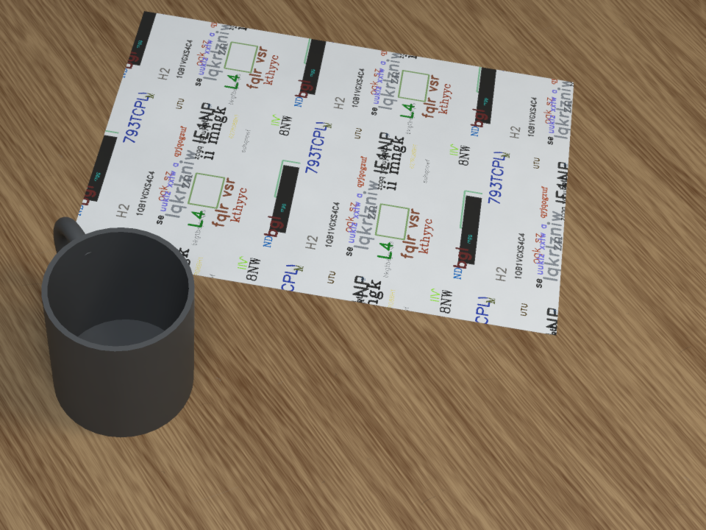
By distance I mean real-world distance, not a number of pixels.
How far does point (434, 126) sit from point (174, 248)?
0.251m

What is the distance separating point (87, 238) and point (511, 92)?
34.1 centimetres

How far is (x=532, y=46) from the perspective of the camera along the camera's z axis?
1025mm

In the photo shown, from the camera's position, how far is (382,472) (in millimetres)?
818

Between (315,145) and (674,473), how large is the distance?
30.7cm

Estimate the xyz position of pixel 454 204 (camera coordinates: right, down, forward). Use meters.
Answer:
(0.064, -0.038, 0.935)

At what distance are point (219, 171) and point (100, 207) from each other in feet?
0.259

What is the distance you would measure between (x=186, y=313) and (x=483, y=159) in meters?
0.276

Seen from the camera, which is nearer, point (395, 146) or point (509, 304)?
point (509, 304)

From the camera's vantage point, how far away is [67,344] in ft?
2.476

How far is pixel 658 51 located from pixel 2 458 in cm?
53.0

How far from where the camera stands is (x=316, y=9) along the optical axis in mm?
1027

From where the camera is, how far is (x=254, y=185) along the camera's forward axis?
36.61 inches

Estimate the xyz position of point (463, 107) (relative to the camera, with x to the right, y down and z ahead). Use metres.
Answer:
(0.074, -0.105, 0.985)

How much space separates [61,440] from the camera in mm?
812

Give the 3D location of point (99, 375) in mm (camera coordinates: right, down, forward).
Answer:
(-131, 57, 765)

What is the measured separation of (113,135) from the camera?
0.944m

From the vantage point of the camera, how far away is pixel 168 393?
800mm

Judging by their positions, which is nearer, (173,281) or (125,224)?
(173,281)

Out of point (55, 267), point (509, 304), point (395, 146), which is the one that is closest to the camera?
point (55, 267)

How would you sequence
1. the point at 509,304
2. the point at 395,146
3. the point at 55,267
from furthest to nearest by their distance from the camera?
the point at 395,146
the point at 509,304
the point at 55,267

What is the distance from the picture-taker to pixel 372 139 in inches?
37.84
